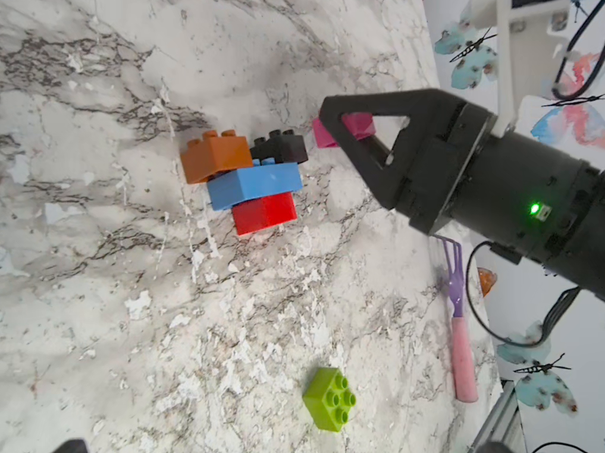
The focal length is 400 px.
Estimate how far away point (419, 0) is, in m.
0.712
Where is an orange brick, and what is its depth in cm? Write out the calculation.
Pixel: (217, 154)
Edges: (182, 164), (246, 143)
Apparent size = √((246 - 182)² + (164 - 143)²) = 67 px
True size ≈ 4.3 cm
Distance from the camera = focal length × true size / apparent size = 400 × 4.3 / 67 = 25.7 cm
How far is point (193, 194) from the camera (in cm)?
26.2
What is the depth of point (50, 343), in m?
0.186
